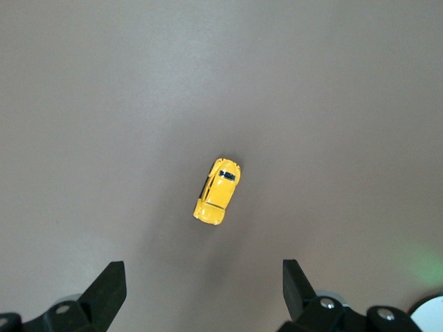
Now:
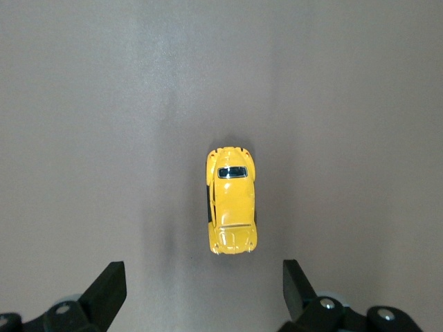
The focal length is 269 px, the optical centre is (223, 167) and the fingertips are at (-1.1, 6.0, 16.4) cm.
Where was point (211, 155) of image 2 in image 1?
[218, 161]
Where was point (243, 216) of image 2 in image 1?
[222, 202]
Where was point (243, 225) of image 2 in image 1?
[219, 207]
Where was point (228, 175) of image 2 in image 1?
[223, 175]
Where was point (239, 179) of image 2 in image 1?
[228, 181]
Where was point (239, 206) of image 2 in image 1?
[222, 195]
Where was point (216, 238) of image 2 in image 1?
[199, 209]
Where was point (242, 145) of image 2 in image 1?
[238, 162]
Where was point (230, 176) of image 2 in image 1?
[224, 177]
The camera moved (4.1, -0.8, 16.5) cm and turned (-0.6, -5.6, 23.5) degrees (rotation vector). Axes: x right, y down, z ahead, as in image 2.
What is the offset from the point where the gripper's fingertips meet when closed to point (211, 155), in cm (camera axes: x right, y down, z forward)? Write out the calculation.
In image 1: (218, 161)
Lens distortion: small
Corrected for the turn = (218, 161) rotated by (0.6, 5.6, -23.5) degrees = (241, 155)
Disparity in x = 241 - 211 = 30 px
Pixels from centre = 241 - 223 = 18 px
Depth = (focal length · move right - pixels from centre · move ahead) / disparity = (269 · 4.1 - 18 · 16.5) / 30 = (1102.9 - 297) / 30 = 805.9 / 30 = 26.9 cm
Right of the camera = (x - centre x) · depth / focal length = (211 - 223) · 26.9 / 269 = -1.2 cm
Down from the camera = (y - centre y) · depth / focal length = (155 - 167) · 26.9 / 269 = -1.2 cm
Offset = (right, down, depth) - fingertips = (-1.2, -1.2, 26.9) - (-1.1, 6.0, 16.4) = (-0.1, -7.2, 10.5) cm
Would closing now pinch that exact spot? no
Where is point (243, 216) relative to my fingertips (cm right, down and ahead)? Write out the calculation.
In image 1: (222, 202)
Lens distortion: small
Corrected for the turn = (222, 202) rotated by (0.6, 5.6, -23.5) degrees = (261, 192)
Disparity in y = 192 - 216 = -24 px
Pixels from centre = 192 - 167 = 25 px
Depth = (focal length · move down - pixels from centre · move ahead) / disparity = (269 · (-0.8) - 25 · 16.5) / (-24) = (-215.2 - 412.5) / (-24) = -627.7 / (-24) = 26.2 cm
Right of the camera = (x - centre x) · depth / focal length = (243 - 223) · 26.2 / 269 = 1.9 cm
Down from the camera = (y - centre y) · depth / focal length = (216 - 167) · 26.2 / 269 = 4.8 cm
Offset = (right, down, depth) - fingertips = (1.9, 4.8, 26.2) - (-1.1, 6.0, 16.4) = (3.0, -1.2, 9.8) cm
Would closing now pinch that exact spot? no
